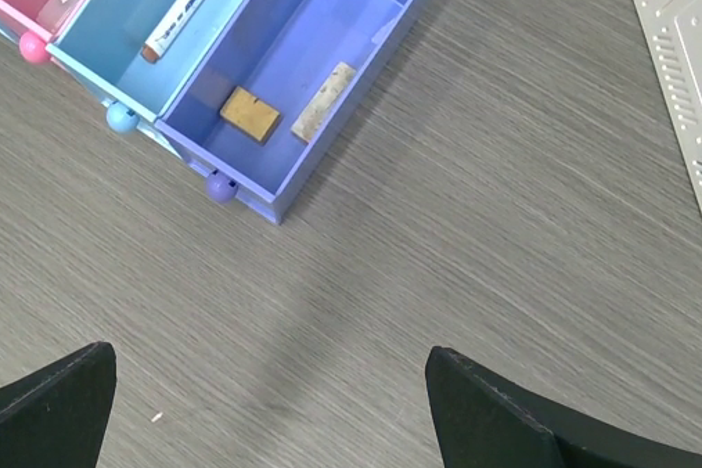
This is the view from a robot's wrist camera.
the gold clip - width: 0.022 m
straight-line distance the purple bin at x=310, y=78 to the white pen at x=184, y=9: 0.096 m
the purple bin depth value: 0.351 m
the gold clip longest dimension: 0.033 m
